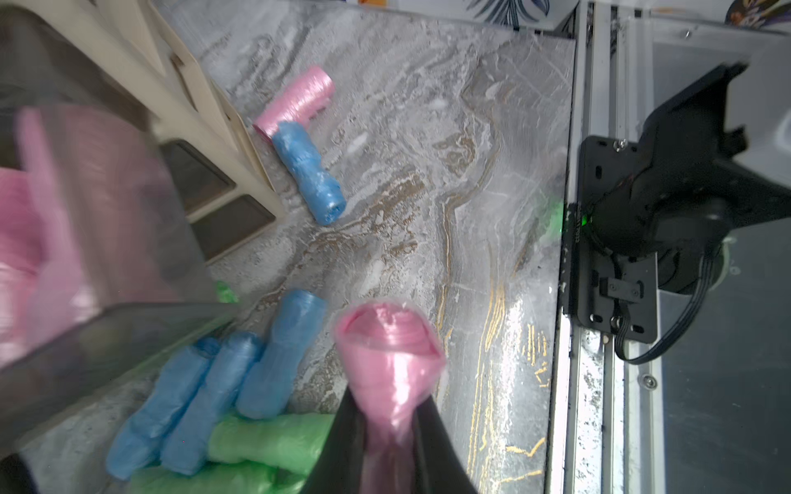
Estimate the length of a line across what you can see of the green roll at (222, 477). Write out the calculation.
Physical size ≈ 11.2 cm
Edges: (131, 477), (275, 477)
Apparent size = 275 - 131 = 144 px
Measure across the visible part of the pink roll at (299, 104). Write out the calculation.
Physical size ≈ 10.5 cm
Edges: (264, 137), (329, 77)
Apparent size = √((329 - 264)² + (137 - 77)²) = 88 px
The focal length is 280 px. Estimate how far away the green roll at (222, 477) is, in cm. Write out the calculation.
Depth = focal length · physical size / apparent size = 280 · 11.2 / 144 = 21.8 cm
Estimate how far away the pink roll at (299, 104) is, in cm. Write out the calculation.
Depth = focal length · physical size / apparent size = 280 · 10.5 / 88 = 33.4 cm
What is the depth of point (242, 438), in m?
0.22
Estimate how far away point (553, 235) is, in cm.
29.1
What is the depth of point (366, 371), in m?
0.08
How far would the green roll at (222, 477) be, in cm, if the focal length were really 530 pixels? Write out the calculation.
Depth = focal length · physical size / apparent size = 530 · 11.2 / 144 = 41.2 cm
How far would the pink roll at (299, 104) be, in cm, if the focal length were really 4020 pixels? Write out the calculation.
Depth = focal length · physical size / apparent size = 4020 · 10.5 / 88 = 479.7 cm
